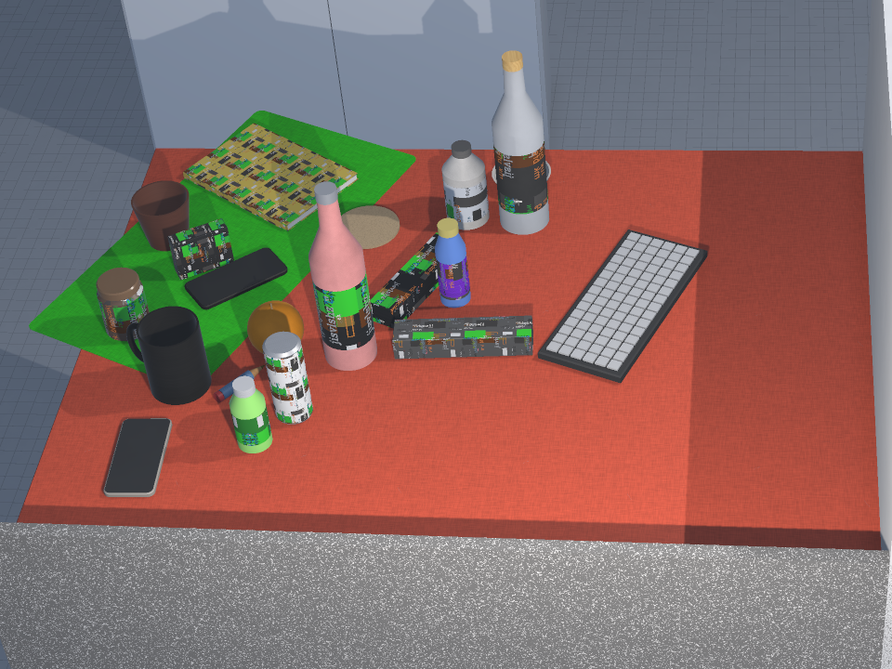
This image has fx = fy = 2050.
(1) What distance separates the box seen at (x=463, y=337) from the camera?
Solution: Roughly 291 cm.
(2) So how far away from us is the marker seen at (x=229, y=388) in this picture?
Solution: Close to 291 cm.
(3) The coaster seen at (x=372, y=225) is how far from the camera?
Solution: Roughly 317 cm from the viewpoint.
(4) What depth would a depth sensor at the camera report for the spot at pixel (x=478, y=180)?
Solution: The spot at pixel (x=478, y=180) sits about 310 cm away.
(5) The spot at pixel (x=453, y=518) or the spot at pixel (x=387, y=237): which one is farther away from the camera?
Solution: The spot at pixel (x=387, y=237) lies farther out.
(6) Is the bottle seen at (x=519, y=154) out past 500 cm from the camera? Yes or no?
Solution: No.
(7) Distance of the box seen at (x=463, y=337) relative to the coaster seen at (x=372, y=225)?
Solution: 34 cm or so.
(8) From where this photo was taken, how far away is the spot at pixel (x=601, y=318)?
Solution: Maybe 295 cm.
